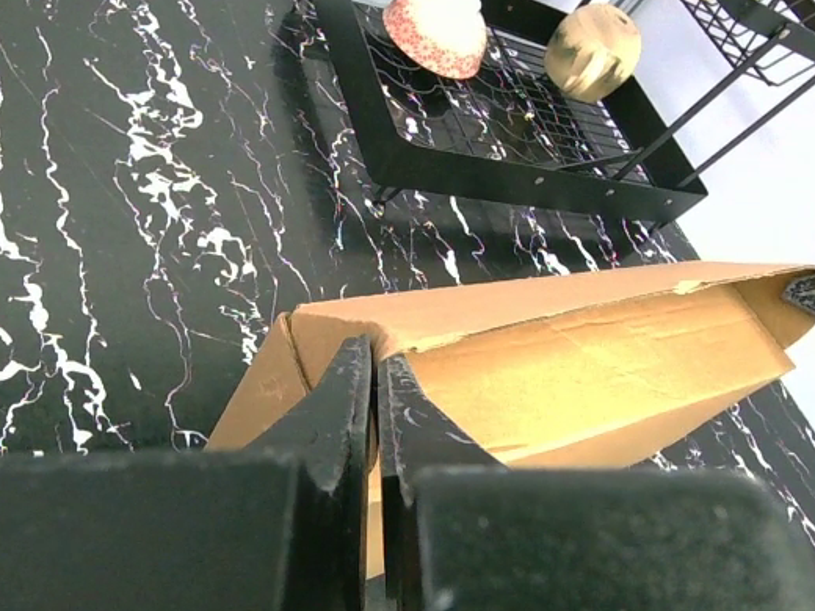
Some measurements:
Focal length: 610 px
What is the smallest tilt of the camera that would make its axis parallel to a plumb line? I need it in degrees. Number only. 44
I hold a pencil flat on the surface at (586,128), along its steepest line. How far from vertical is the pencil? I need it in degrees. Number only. 89
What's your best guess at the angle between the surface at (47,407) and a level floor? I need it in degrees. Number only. 0
